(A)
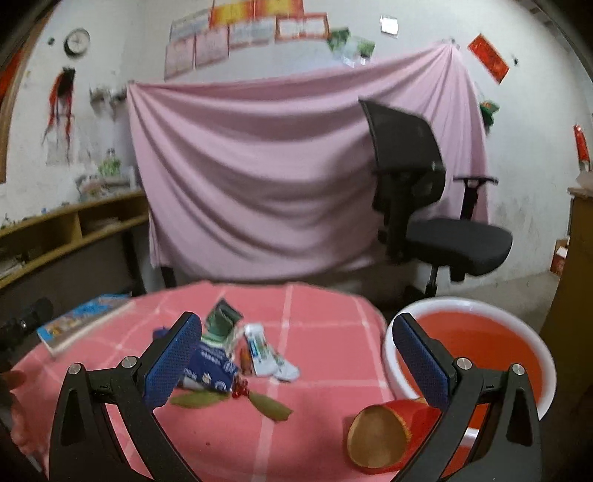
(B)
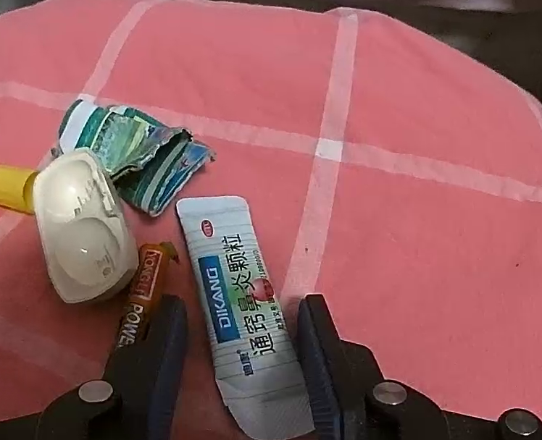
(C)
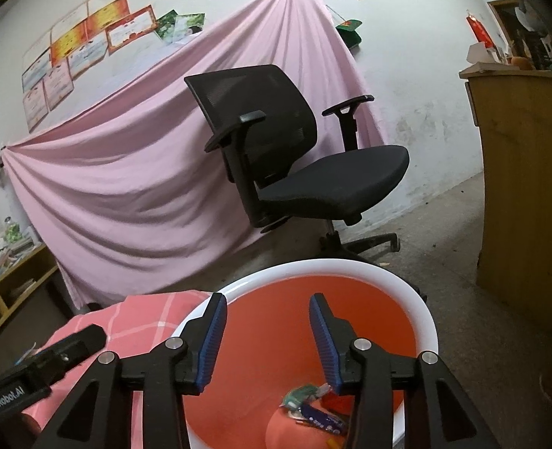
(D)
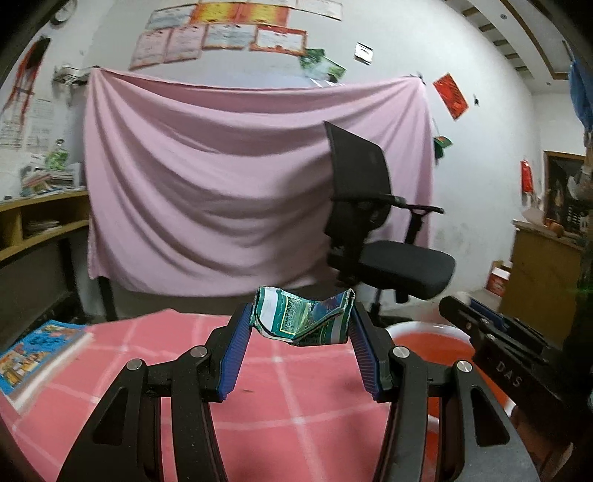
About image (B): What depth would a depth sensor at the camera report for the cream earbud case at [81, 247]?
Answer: Its depth is about 11.7 centimetres.
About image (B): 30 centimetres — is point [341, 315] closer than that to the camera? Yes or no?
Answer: Yes
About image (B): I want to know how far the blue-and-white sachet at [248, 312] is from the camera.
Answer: 11.7 centimetres.
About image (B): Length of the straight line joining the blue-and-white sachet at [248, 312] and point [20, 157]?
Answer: approx 10.9 centimetres
